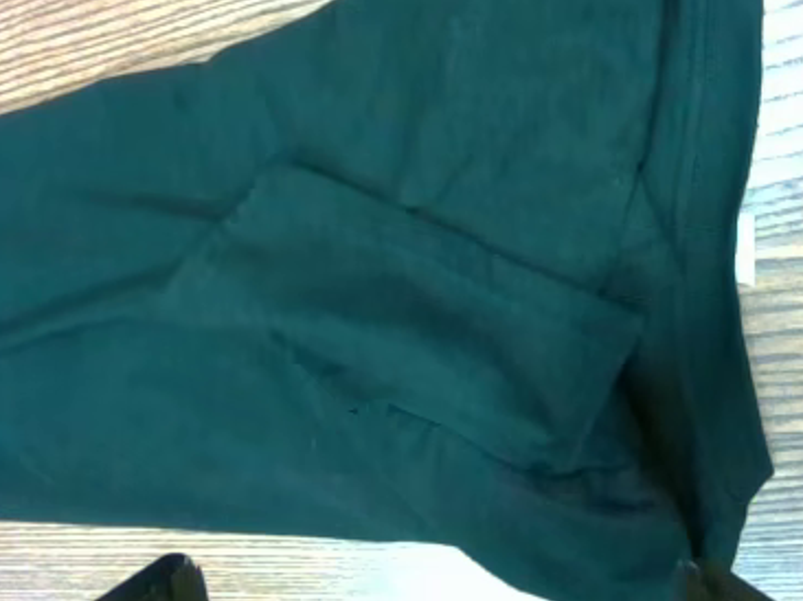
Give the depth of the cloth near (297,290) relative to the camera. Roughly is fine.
It's 297 mm away.
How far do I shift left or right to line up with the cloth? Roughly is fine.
59 mm left, roughly.
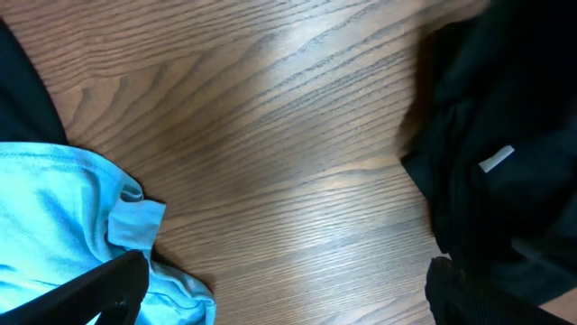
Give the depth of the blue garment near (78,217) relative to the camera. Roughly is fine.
It's 232 mm away.
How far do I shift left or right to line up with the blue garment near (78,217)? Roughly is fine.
168 mm left, roughly.
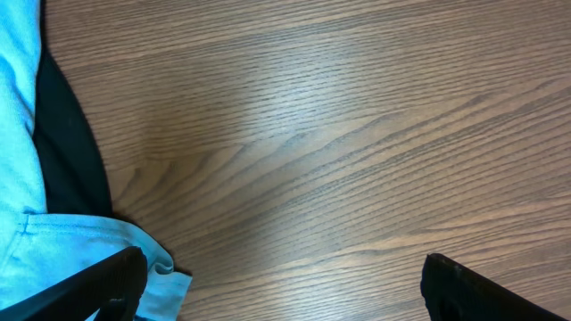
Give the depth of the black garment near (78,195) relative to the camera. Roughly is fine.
It's 231 mm away.
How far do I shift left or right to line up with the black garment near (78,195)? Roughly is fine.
167 mm left, roughly.
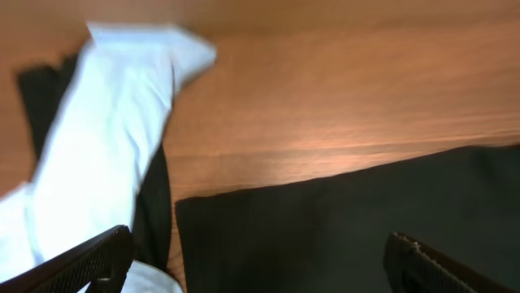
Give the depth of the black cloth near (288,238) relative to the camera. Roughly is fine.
It's 282 mm away.
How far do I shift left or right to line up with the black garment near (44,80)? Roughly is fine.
270 mm left, roughly.
